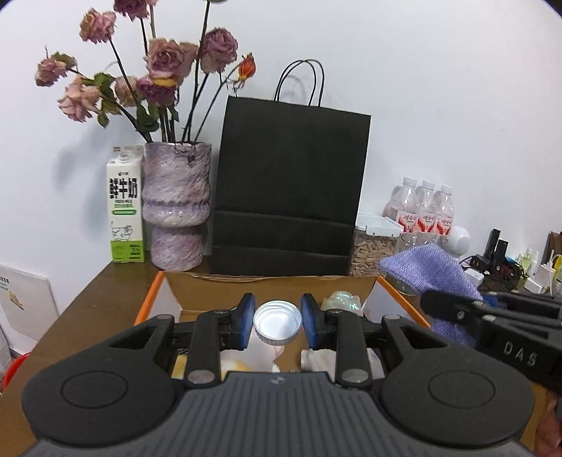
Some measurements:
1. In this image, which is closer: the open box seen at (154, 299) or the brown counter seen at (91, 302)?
open box
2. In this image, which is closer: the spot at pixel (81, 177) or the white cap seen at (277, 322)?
white cap seen at (277, 322)
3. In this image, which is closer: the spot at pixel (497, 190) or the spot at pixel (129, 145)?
spot at pixel (129, 145)
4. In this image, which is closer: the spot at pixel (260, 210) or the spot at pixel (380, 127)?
spot at pixel (260, 210)
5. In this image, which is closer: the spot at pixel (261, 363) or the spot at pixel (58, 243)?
spot at pixel (261, 363)
